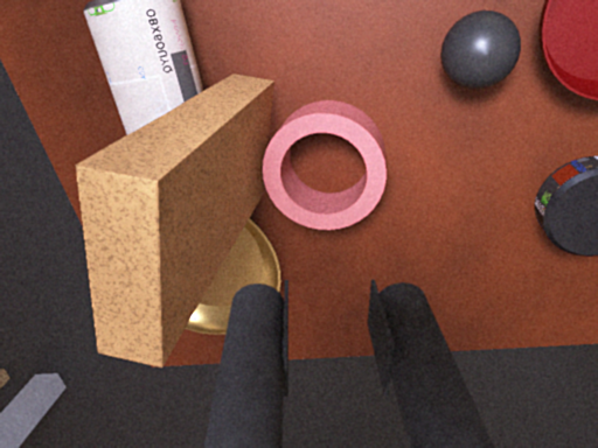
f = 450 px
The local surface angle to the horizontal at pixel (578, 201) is 0 deg.
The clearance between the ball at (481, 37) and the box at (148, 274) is 14.1 cm.
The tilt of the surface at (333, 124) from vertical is 90 deg.
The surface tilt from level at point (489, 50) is 8 deg.
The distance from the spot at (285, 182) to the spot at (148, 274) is 20.8 cm.
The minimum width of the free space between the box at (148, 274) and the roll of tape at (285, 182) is 0.7 cm.
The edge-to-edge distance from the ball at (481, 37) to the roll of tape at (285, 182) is 7.1 cm.
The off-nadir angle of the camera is 29 deg.
